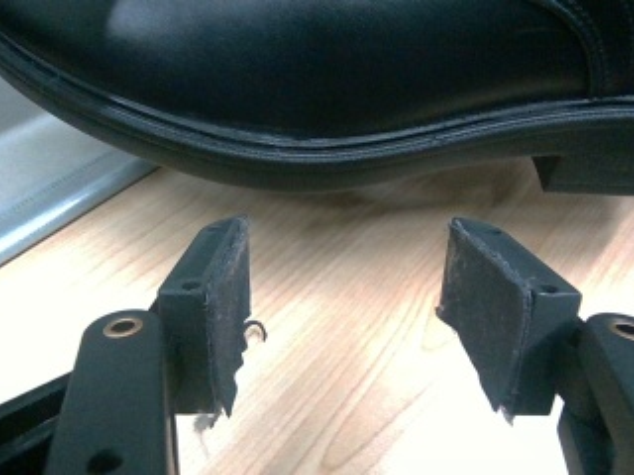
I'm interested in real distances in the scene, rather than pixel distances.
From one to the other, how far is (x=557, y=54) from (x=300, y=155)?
0.087 m

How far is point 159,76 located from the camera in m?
0.145

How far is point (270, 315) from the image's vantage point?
180mm

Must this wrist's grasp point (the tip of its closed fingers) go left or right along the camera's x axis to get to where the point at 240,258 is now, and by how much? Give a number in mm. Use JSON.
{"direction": "left", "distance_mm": 24}

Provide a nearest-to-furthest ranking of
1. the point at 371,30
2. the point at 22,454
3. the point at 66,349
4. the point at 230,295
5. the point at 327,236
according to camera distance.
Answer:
the point at 22,454 → the point at 230,295 → the point at 371,30 → the point at 66,349 → the point at 327,236

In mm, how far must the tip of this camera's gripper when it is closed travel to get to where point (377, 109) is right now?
61

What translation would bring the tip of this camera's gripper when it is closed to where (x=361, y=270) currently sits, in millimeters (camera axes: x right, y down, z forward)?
(12, 7, 79)

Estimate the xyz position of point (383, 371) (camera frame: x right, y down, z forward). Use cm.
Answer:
(2.6, 5.2, 16.7)

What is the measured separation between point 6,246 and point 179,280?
0.530 ft

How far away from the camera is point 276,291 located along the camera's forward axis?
0.611ft

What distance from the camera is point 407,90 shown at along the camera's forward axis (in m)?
0.141

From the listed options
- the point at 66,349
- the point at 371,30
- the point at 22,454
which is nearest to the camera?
the point at 22,454

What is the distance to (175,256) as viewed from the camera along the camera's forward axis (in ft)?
0.642

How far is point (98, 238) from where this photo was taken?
0.658 ft

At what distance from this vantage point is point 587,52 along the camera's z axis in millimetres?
133

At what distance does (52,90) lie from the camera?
0.495ft

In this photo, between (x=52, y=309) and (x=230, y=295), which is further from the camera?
(x=52, y=309)

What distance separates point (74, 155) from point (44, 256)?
0.064 meters

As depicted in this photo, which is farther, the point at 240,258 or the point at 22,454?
the point at 240,258

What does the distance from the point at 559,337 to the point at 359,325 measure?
10.7cm

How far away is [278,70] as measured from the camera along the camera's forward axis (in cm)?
14.2

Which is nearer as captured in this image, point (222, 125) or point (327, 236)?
point (222, 125)

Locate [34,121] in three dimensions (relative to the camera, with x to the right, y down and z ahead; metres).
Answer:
(-0.163, -0.067, 0.243)

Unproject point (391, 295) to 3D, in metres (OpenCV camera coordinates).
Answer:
(0.032, 0.025, 0.186)

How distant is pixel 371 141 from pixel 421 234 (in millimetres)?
71

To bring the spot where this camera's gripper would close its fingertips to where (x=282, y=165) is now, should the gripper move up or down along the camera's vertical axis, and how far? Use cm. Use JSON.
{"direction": "up", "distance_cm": 3.2}
